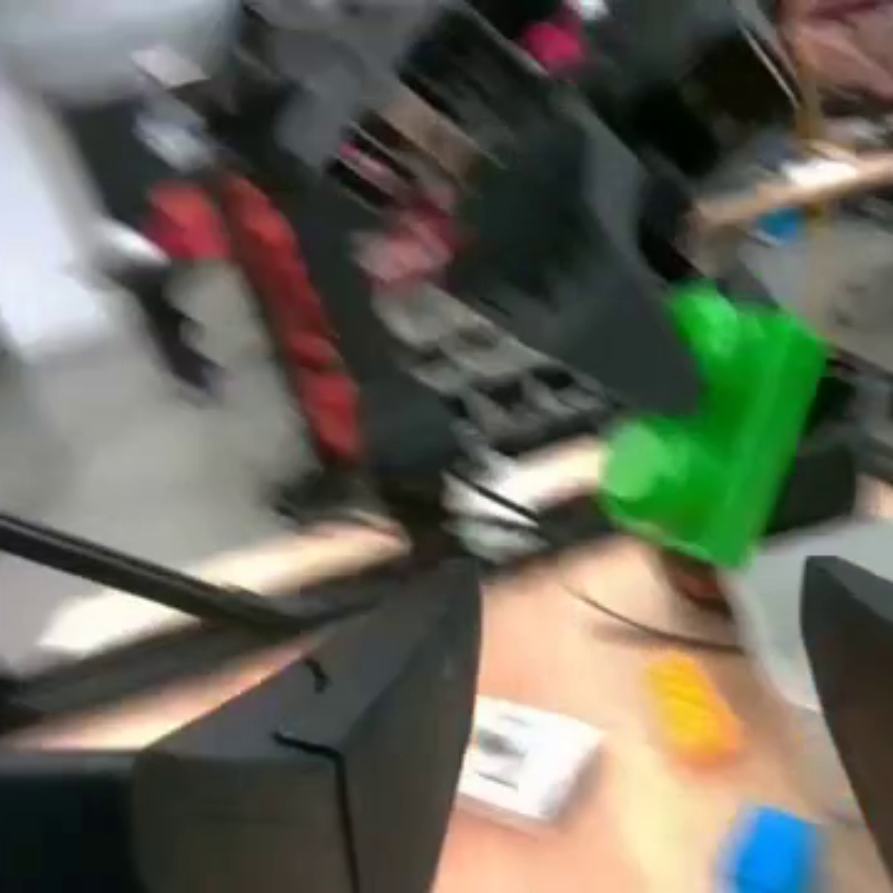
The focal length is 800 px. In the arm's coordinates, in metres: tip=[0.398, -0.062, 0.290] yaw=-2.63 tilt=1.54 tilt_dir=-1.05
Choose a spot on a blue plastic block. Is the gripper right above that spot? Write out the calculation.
Blue plastic block: pixel (775, 847)
Going straight down, the gripper lands: below the image
Offset right in the image ≈ 0.027 m
Offset up in the image ≈ 0.165 m
Image right, in the arm's axes = (cos(yaw), sin(yaw)) = (cos(-2.63), sin(-2.63)) = (-0.872, -0.490)
Image up, in the arm's axes = (-sin(yaw), cos(yaw)) = (0.490, -0.872)
Move = offset right × image right + offset up × image up = 0.027 × (-0.872, -0.490) + 0.165 × (0.490, -0.872) = (0.057, -0.157) m
Target = tip + move = (0.398, -0.062) + (0.057, -0.157) = (0.455, -0.219) m
Distance to move = √(0.057² + (-0.157)²) = 0.167 m
Lined up (within 0.02 m)? 0.167 ≥ 0.02, so no
